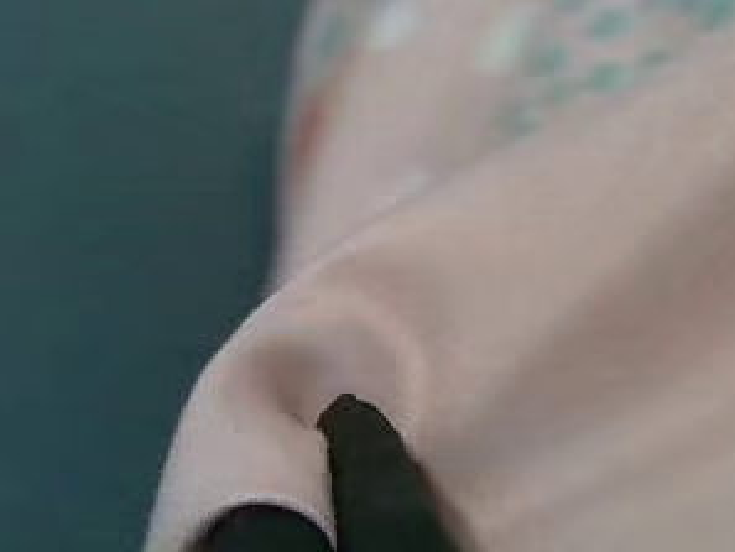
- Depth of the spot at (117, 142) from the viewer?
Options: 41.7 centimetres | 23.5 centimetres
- 41.7 centimetres
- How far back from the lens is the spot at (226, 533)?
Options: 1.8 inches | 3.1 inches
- 3.1 inches
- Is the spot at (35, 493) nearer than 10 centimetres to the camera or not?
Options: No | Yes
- No
